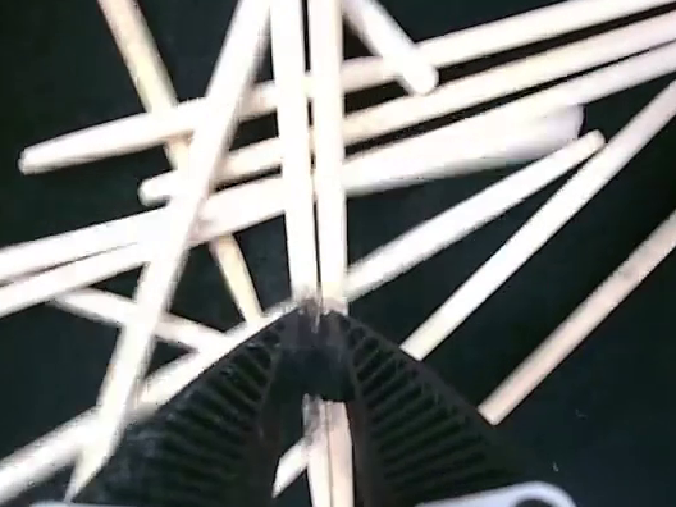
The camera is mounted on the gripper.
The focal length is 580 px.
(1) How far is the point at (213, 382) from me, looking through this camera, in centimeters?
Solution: 10.7
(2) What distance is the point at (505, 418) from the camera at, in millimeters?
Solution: 156
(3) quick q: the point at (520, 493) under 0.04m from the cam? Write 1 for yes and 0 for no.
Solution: 0
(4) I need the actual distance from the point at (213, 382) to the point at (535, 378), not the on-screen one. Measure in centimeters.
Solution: 8.6
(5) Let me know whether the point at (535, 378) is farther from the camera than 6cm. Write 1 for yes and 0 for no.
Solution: 1
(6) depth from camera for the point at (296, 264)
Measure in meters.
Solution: 0.137
